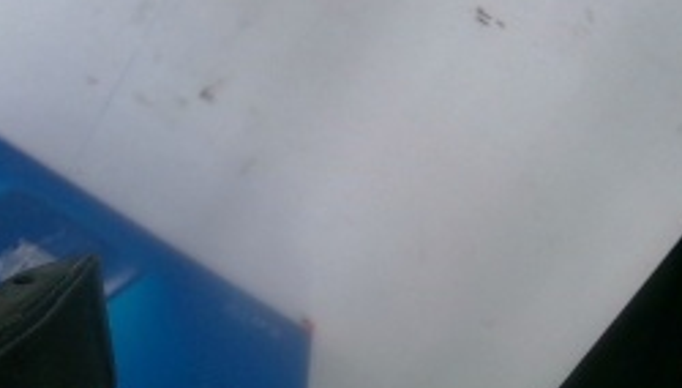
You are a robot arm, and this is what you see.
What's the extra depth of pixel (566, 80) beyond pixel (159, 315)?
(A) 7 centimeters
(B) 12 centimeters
(A)
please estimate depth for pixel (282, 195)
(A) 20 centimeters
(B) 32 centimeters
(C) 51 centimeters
(B)
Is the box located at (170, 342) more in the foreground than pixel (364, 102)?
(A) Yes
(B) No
(A)
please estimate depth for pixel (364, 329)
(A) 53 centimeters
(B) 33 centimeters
(B)
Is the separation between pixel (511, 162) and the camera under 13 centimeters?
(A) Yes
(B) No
(B)
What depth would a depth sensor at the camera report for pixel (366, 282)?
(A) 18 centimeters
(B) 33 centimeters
(B)
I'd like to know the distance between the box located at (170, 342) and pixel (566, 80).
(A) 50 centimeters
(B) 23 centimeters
(B)
